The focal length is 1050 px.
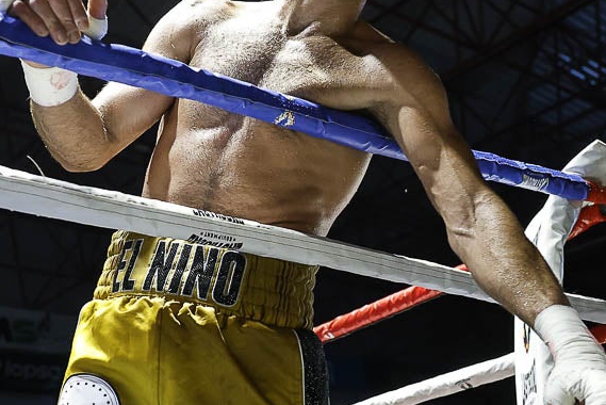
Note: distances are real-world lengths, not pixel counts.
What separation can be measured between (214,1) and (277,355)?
2.27 ft

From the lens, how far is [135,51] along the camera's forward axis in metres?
1.28

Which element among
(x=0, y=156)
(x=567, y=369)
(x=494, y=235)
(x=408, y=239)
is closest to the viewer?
(x=567, y=369)

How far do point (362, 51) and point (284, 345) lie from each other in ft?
1.63

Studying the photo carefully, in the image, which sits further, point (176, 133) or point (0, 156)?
point (0, 156)

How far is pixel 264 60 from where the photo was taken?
174 cm

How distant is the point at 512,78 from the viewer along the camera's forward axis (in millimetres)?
11101

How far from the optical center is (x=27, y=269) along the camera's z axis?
13.6 meters

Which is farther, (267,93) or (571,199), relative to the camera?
(571,199)

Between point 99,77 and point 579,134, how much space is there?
11.1 metres

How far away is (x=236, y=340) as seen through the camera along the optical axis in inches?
58.8

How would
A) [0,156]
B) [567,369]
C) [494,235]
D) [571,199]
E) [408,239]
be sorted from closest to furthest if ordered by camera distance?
[567,369] → [494,235] → [571,199] → [0,156] → [408,239]

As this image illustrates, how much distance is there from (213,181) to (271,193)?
0.09 meters

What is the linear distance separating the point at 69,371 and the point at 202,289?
0.22 metres

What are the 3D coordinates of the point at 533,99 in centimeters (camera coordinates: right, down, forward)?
(257, -115, 1160)

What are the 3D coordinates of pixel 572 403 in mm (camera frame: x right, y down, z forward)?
(288, 214, 1113)

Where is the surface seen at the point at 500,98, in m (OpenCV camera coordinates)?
(2.18, -1.15, 11.49)

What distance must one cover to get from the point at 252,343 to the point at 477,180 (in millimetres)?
396

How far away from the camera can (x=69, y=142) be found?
1633 mm

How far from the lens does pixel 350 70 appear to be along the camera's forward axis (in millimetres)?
1657

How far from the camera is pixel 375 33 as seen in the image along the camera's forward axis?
5.89ft

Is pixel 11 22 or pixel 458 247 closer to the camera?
pixel 11 22

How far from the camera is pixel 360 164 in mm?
1709
